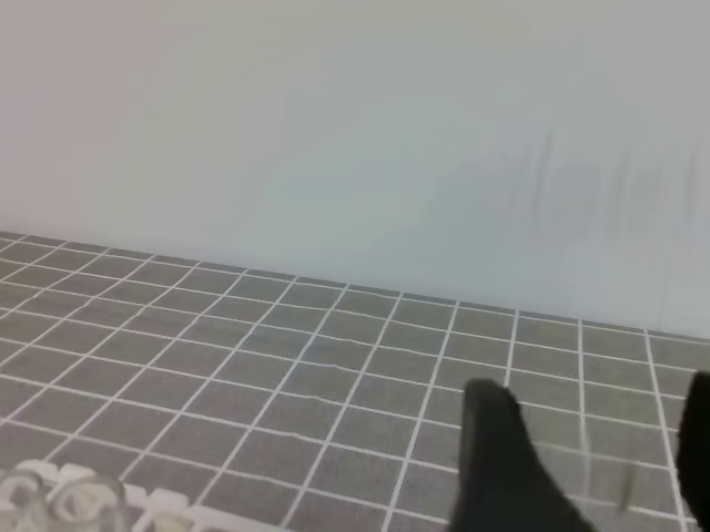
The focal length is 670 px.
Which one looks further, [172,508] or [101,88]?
[101,88]

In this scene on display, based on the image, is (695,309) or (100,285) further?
(100,285)

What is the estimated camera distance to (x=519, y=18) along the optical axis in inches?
17.99

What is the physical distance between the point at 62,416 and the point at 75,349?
0.080m

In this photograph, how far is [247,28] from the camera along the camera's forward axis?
0.518 m

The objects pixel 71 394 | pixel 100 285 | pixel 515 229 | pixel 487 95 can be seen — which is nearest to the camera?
pixel 71 394

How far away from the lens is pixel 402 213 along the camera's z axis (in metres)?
0.549

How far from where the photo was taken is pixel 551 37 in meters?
0.457

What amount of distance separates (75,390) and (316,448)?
16.5 centimetres

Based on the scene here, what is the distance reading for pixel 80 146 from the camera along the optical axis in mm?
612

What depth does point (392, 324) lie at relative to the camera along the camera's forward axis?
0.532 meters

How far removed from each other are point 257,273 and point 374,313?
12.5 centimetres

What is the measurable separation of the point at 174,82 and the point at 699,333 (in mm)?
461

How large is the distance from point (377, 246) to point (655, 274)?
0.705ft

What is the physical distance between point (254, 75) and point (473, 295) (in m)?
0.251

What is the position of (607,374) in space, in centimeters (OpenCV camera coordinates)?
(18.6, 6.3, 47.7)

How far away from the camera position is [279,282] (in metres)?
0.596

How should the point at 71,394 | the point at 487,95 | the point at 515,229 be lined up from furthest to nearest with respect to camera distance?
the point at 515,229 → the point at 487,95 → the point at 71,394

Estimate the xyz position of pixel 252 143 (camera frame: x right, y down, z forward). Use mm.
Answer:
(-75, -118, 561)

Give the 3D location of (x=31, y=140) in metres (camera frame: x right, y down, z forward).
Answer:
(-0.285, -0.133, 0.624)

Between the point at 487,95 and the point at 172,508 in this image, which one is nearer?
the point at 172,508

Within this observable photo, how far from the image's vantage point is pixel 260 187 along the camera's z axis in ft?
1.894

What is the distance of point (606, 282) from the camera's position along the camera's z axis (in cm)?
52.7
